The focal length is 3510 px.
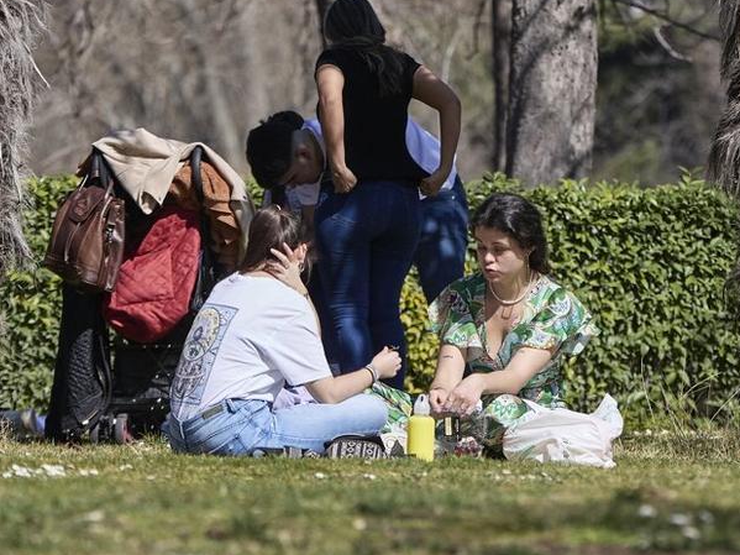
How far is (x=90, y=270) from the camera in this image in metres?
16.7

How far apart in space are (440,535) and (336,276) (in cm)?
691

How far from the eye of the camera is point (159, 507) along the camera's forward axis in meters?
10.4

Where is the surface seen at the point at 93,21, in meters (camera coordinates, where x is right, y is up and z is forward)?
(-2.97, 2.74, 37.63)

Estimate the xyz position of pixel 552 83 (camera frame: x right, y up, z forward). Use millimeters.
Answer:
(1296, 1375, 24865)

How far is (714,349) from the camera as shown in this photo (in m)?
21.8

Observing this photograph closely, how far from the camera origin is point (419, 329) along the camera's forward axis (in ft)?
70.8

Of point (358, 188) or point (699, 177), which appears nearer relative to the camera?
point (358, 188)

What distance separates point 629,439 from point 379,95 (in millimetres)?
3503

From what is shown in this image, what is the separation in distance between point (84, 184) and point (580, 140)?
8.40 meters

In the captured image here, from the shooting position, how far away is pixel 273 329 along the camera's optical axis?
1437cm

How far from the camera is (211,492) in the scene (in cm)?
1130

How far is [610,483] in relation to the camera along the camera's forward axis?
12.2 metres

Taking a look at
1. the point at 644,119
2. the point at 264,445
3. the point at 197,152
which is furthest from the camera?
the point at 644,119

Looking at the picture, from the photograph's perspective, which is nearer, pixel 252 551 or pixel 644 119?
pixel 252 551

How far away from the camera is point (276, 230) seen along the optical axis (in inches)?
569

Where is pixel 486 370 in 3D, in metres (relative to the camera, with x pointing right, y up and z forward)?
(0.51, -0.41, 15.53)

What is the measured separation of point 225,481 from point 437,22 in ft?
112

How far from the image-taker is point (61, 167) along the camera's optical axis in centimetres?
5947

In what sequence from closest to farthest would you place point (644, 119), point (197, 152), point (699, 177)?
1. point (197, 152)
2. point (699, 177)
3. point (644, 119)

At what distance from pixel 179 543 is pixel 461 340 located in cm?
640

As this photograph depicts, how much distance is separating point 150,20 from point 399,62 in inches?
1611

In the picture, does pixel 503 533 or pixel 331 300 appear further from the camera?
pixel 331 300
